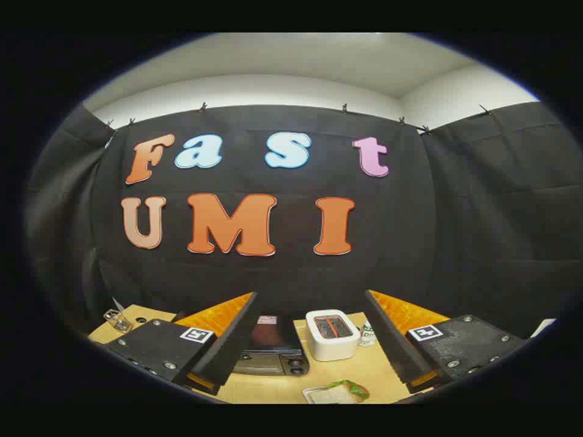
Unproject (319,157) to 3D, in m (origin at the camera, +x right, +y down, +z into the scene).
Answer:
(0.125, -0.334, 0.899)

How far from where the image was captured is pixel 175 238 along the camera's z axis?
80.4 centimetres

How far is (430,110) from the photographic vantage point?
1.551 m

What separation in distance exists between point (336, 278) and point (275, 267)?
0.275m

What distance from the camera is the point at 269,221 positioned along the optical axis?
838mm

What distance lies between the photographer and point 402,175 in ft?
3.059

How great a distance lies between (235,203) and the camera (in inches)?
33.06

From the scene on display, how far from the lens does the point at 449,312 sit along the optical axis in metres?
0.656

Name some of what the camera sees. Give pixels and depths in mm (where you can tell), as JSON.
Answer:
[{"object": "white pop-up toaster", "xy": [333, 334], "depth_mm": 467}, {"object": "toaster oven", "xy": [274, 352], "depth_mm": 343}, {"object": "small white bottle", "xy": [368, 334]}, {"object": "worktop", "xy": [283, 388]}, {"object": "food", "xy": [344, 391]}, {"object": "white plate", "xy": [310, 396]}]

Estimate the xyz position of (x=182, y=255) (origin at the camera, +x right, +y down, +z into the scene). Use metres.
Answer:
(-0.502, 0.183, 0.796)

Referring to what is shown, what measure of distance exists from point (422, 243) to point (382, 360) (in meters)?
0.730

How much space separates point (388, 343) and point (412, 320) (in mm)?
21

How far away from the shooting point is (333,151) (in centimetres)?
91.1

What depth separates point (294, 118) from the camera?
3.086 feet

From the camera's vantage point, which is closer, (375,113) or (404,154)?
(404,154)

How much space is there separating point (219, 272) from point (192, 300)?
225 mm

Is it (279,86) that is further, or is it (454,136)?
(279,86)
